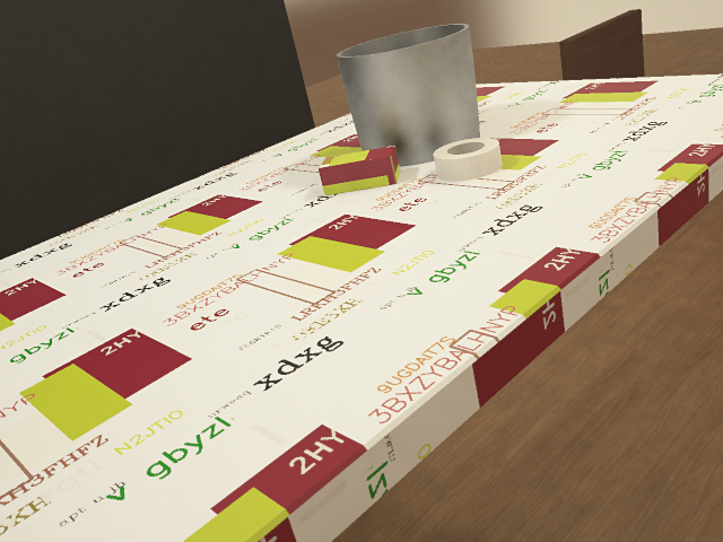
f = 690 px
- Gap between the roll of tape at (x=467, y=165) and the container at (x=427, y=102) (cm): 2.3
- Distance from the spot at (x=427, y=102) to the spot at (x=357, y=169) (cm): 8.8
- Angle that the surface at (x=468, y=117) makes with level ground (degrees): 86
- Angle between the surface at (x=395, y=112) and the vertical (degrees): 3
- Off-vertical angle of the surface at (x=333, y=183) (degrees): 0
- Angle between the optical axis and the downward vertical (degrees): 66
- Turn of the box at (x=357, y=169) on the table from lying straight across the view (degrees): 8
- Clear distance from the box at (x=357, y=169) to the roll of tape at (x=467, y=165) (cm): 3.4
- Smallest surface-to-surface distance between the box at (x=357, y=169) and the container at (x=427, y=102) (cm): 1.6
